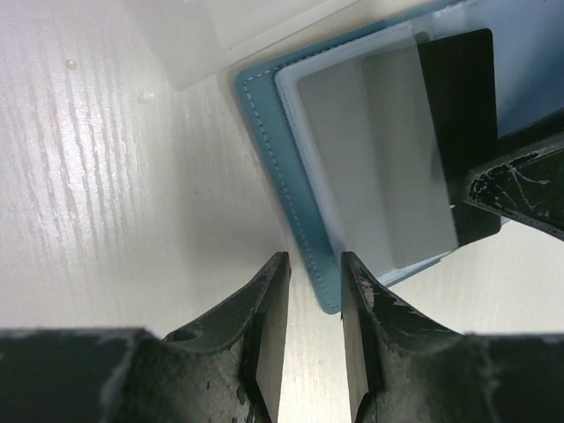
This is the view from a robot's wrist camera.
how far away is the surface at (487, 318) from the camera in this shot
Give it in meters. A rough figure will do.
0.19
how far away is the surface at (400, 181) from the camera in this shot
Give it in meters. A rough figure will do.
0.15
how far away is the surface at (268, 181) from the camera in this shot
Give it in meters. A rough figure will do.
0.14
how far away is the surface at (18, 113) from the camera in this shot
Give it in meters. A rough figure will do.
0.12
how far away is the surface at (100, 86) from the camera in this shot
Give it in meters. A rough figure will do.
0.12
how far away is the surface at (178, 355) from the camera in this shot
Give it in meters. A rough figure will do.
0.04
